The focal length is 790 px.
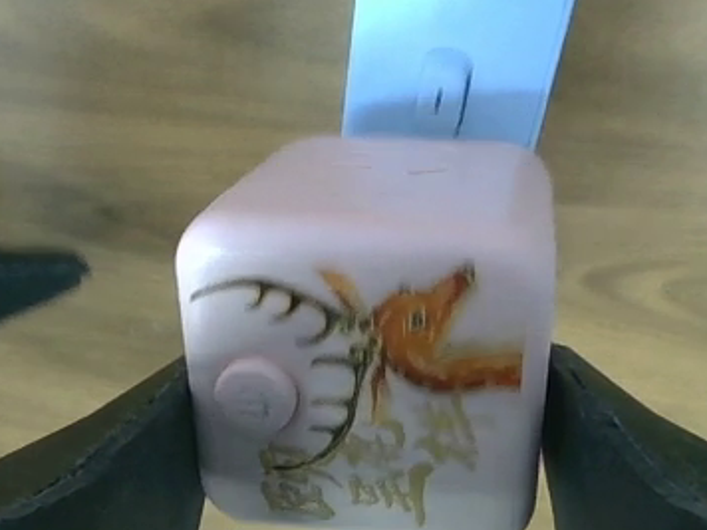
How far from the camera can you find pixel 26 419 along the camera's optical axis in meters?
0.350

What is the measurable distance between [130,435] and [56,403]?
25.1 cm

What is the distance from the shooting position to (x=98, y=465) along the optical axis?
95mm

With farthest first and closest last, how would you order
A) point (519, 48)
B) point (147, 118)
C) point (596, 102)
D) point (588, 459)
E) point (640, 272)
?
point (147, 118), point (640, 272), point (596, 102), point (519, 48), point (588, 459)

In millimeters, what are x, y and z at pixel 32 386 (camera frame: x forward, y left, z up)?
(333, 132, -50)

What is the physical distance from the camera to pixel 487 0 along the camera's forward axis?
0.500ft

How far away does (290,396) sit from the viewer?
119 mm

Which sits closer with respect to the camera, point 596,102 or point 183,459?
point 183,459

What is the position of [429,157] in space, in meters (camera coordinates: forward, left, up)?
(0.139, -0.014, 0.019)

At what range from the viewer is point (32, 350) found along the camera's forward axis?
1.042ft

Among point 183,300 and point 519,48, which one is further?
point 519,48

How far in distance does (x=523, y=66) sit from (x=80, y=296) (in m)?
0.194

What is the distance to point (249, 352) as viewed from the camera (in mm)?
117

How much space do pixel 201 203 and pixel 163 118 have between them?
29 mm

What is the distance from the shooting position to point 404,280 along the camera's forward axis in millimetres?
108

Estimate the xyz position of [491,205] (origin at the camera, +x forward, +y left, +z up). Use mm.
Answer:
(116, -21, 9)

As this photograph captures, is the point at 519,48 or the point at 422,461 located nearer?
the point at 422,461

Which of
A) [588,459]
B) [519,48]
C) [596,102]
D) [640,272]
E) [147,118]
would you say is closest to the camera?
[588,459]

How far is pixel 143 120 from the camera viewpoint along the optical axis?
0.765 feet

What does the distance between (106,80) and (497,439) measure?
16.5 centimetres

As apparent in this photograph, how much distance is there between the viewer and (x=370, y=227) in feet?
0.356

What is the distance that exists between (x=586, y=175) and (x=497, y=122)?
0.043 metres
